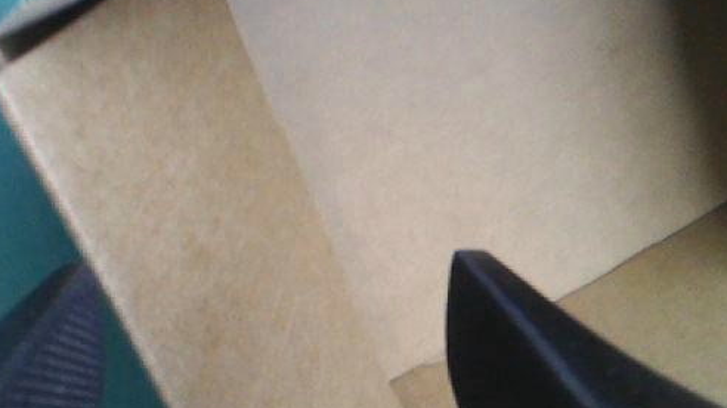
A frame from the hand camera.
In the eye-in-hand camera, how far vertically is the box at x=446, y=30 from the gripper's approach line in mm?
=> Up 8 millimetres.
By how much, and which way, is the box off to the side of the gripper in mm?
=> Right 66 millimetres.
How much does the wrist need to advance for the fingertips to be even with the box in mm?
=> 160 millimetres.
